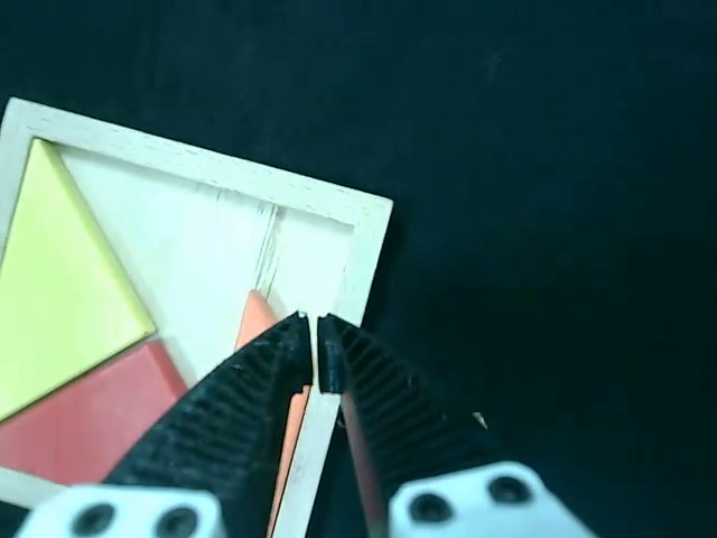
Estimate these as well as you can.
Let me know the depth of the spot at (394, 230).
Looks like 6.2 inches.
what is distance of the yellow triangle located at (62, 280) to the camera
6.1 inches, roughly.
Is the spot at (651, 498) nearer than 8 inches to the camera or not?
Yes
